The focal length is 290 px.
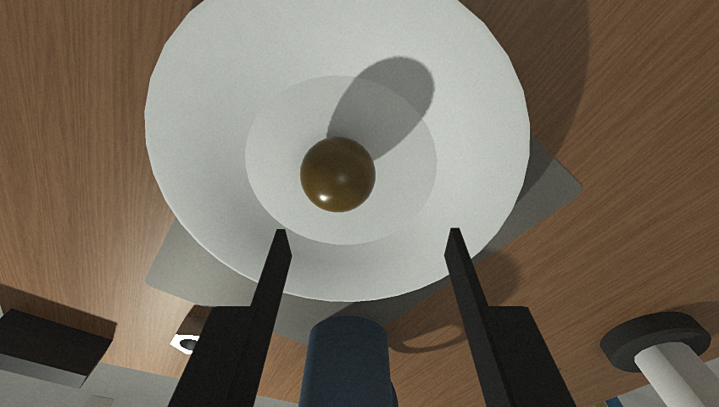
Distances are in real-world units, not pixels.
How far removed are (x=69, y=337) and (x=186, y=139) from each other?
1.032ft

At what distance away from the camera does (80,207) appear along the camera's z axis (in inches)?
8.57

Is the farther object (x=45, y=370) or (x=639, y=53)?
(x=45, y=370)

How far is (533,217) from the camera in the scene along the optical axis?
0.219m

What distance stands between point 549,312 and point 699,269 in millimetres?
125

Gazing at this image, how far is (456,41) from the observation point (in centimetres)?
13.3

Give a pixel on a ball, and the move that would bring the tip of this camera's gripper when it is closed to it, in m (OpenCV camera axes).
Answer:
(337, 174), offset (-0.014, -0.031, 0.029)

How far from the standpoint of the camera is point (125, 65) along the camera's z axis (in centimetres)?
15.9

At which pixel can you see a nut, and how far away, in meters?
[188, 331], 0.288 meters

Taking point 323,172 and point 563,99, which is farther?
point 563,99

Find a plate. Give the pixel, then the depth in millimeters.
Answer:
(357, 86), 160 millimeters

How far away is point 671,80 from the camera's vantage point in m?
0.162

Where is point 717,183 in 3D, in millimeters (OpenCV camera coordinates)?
(252, -14, 201)

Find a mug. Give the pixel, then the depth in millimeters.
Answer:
(348, 365), 258 millimeters

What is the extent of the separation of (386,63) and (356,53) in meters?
0.016

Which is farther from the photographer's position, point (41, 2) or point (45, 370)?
point (45, 370)

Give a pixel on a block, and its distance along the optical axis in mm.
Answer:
(48,349), 294 mm

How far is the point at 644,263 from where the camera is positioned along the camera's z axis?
0.249 m

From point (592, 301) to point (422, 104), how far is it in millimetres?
272

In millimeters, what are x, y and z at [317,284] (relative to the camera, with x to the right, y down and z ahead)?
(-35, 68, 239)

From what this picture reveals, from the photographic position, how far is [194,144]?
170 millimetres

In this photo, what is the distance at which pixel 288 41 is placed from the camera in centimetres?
14.1
